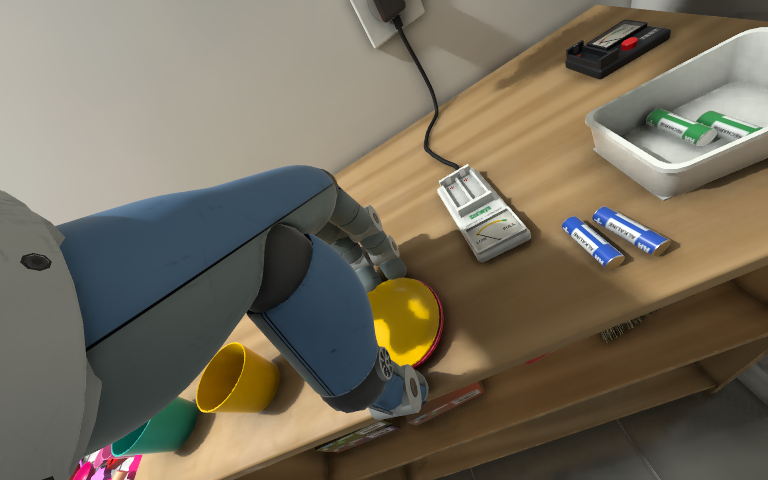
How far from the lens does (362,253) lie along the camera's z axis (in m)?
0.294

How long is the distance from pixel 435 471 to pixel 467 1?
40.57 inches

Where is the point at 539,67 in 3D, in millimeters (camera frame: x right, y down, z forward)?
(224, -248, 408)

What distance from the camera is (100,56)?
36.8cm

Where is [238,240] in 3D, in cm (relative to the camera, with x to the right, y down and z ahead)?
(-4.8, 0.0, 9.4)

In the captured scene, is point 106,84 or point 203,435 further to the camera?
point 106,84

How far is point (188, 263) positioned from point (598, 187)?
311 millimetres

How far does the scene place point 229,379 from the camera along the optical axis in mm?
316

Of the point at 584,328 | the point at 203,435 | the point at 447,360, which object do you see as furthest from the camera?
the point at 203,435

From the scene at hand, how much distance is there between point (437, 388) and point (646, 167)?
0.773 feet

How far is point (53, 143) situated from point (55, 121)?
0.127 feet

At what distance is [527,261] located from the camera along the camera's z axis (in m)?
0.250

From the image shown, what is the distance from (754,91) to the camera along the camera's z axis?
235mm

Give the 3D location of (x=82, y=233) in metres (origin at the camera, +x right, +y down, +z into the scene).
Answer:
(-0.073, -0.002, 0.069)

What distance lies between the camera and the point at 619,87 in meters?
0.312

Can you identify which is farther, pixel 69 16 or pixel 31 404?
pixel 69 16

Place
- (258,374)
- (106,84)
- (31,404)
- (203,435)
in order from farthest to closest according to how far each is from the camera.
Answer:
(106,84)
(203,435)
(258,374)
(31,404)

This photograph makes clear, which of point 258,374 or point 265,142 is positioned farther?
point 265,142

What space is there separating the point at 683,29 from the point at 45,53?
760mm

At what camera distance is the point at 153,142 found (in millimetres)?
448

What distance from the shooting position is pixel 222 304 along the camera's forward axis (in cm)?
8.3

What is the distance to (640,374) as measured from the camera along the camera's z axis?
421 millimetres

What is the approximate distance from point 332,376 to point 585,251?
0.220m
